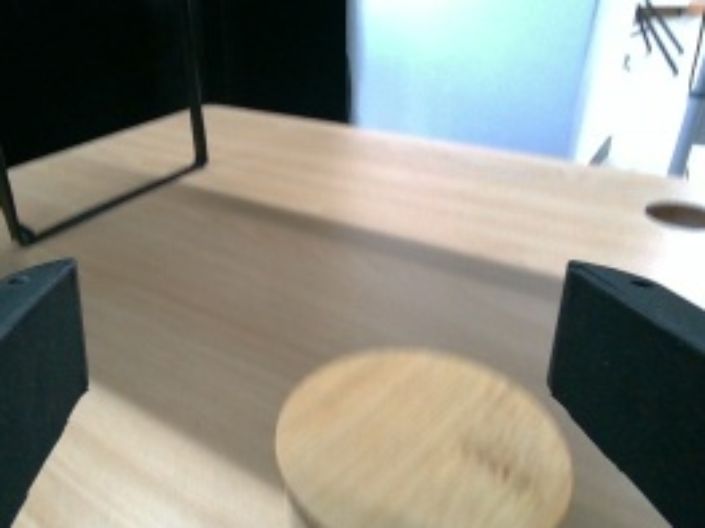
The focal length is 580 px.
Looking at pixel 703,494 and the jar seen at 416,465, what sits nearer the lens is pixel 703,494.
As the crow flies, pixel 574,68 to pixel 467,46 is 30.4 cm.
Pixel 574,68 appears at a camera distance of 170.1 cm.
The jar seen at 416,465 lies at a distance from pixel 703,494 of about 6.6 cm.
Pixel 489,62 lies at roughly 178.7 cm from the camera.
Measured point to point, pixel 148,376 and pixel 489,62 are 171.6 cm apart.
Comparing pixel 148,376 with pixel 258,95, the object at greater depth is pixel 258,95.
